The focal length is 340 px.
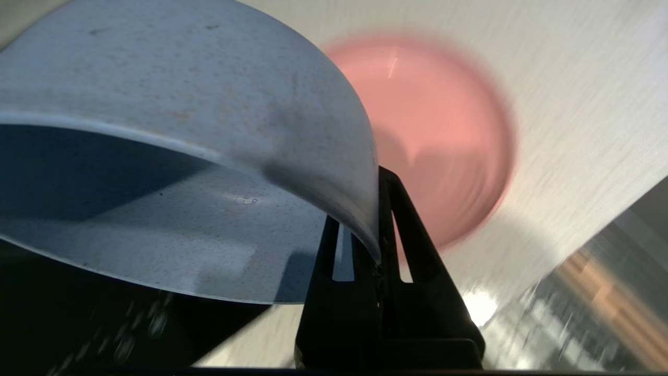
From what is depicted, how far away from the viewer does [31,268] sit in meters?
0.280

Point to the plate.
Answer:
(444, 136)

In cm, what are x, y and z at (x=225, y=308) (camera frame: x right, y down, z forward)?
(-7.9, 8.5, 24.7)

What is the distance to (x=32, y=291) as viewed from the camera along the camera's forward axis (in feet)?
0.891

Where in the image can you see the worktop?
(585, 104)

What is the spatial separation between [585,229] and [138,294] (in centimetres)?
32.8

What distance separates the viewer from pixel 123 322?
0.818 ft

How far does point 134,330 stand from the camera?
0.246 metres

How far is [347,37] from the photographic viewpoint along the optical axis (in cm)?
32.2

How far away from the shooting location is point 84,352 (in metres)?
0.245

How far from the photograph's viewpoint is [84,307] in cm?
25.9

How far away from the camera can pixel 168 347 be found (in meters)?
0.239

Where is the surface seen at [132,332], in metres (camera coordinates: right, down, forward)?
(-0.147, 0.103, 0.246)
